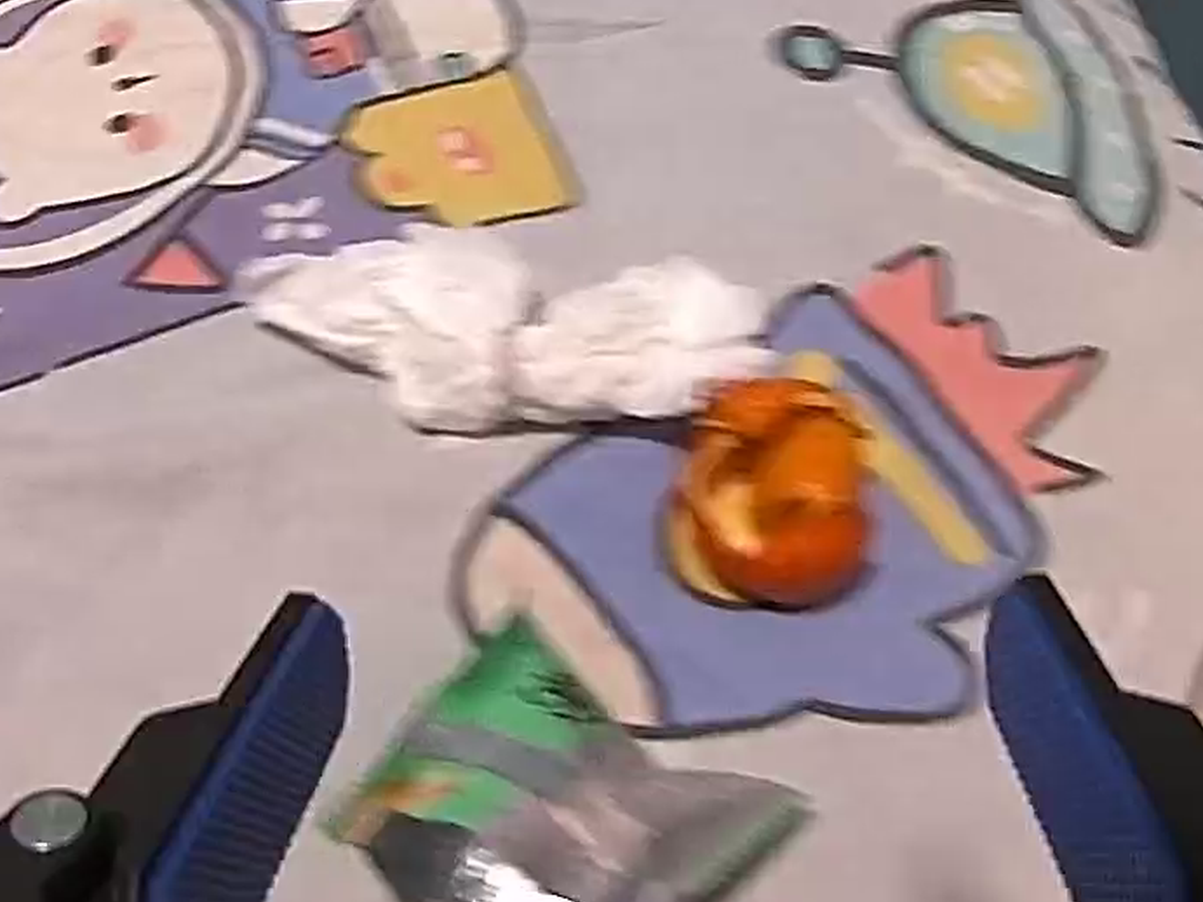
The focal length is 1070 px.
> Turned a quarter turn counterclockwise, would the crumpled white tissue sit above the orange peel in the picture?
no
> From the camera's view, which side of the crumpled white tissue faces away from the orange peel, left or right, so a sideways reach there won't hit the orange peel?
left
